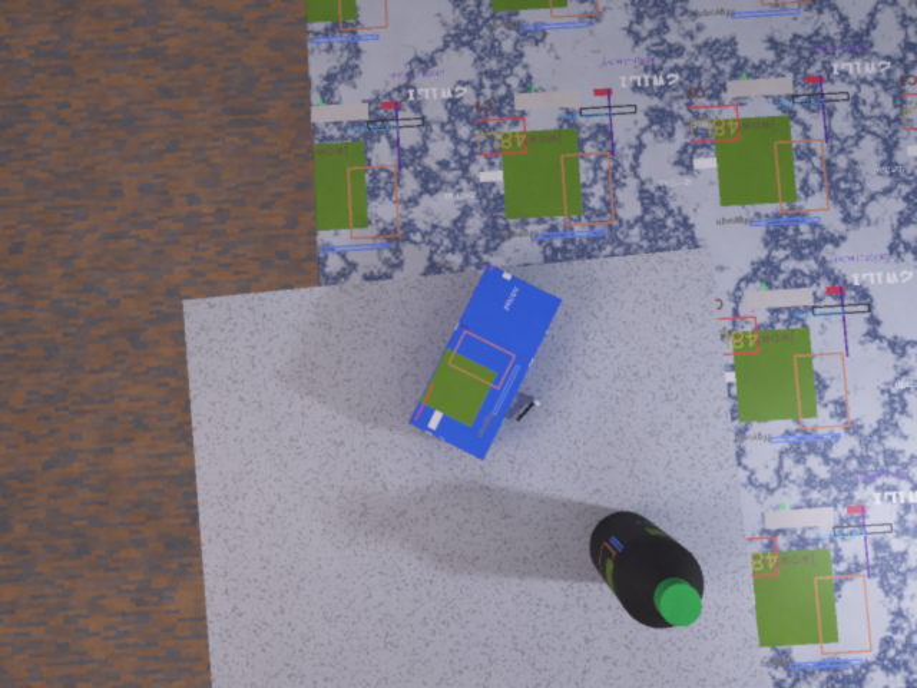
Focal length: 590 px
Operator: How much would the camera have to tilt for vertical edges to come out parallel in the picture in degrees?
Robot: Approx. 87 degrees.
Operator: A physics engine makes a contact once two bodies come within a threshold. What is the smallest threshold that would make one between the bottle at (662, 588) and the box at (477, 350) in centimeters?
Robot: Approx. 13.1cm.
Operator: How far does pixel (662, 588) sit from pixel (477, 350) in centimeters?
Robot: Approx. 23.1cm.
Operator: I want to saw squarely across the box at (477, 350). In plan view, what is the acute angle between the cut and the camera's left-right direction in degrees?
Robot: Approx. 29 degrees.
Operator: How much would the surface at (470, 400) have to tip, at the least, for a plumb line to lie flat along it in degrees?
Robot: Approx. 90 degrees.
